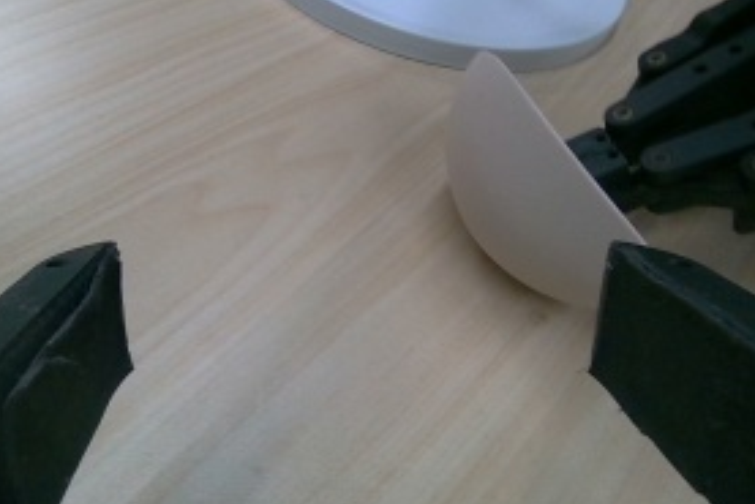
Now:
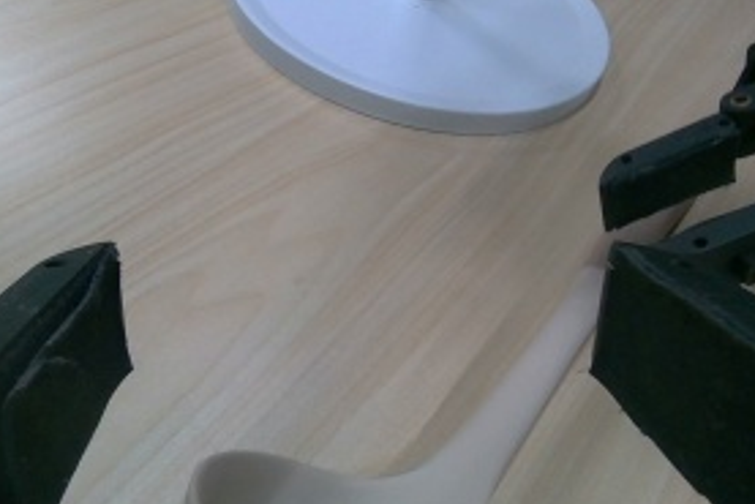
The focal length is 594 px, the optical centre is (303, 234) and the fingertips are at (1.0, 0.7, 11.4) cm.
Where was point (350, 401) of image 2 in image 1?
[353, 308]
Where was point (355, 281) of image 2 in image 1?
[362, 199]
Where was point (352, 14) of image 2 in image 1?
out of view
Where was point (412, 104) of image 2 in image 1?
[426, 39]
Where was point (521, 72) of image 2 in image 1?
[533, 11]
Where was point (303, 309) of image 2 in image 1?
[310, 221]
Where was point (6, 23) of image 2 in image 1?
out of view
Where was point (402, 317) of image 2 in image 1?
[407, 234]
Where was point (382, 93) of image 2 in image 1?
[395, 26]
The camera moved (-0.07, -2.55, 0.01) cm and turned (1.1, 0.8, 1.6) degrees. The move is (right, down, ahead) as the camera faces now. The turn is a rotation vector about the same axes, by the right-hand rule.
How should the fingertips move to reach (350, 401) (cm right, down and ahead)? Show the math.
Match in image 1: (353, 308)
Lens distortion: small
With the camera's turn undone = (353, 308) rotated by (-1.1, -0.8, -1.6) degrees = (347, 318)
Shift in y = 318 - 401 = -83 px
Pixels from centre = 318 - 234 = 84 px
Depth = (focal length · move down - pixels from centre · move ahead) / shift = (594 · (-2.55) - 84 · 0.01) / (-83) = (-1514.7 - 0.84) / (-83) = -1515.54 / (-83) = 18.3 cm
Right of the camera = (x - centre x) · depth / focal length = (350 - 303) · 18.3 / 594 = 1.4 cm
Down from the camera = (y - centre y) · depth / focal length = (401 - 234) · 18.3 / 594 = 5.1 cm
From the fingertips = (right, down, depth) - fingertips = (1.4, 5.1, 18.3) - (1.0, 0.7, 11.4) = (0.4, 4.4, 6.9) cm
Would the fingertips close on that exact spot? no
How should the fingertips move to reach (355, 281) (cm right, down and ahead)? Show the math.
Match in image 1: (362, 199)
Lens distortion: small
With the camera's turn undone = (362, 199) rotated by (-1.1, -0.8, -1.6) degrees = (353, 209)
Shift in y = 209 - 281 = -72 px
Pixels from centre = 209 - 234 = -25 px
Depth = (focal length · move down - pixels from centre · move ahead) / shift = (594 · (-2.55) - (-25) · 0.01) / (-72) = (-1514.7 - (-0.25)) / (-72) = -1514.45 / (-72) = 21.0 cm
Right of the camera = (x - centre x) · depth / focal length = (355 - 303) · 21.0 / 594 = 1.8 cm
Down from the camera = (y - centre y) · depth / focal length = (281 - 234) · 21.0 / 594 = 1.7 cm
From the fingertips = (right, down, depth) - fingertips = (1.8, 1.7, 21.0) - (1.0, 0.7, 11.4) = (0.8, 1.0, 9.6) cm
Would the fingertips close on that exact spot? no
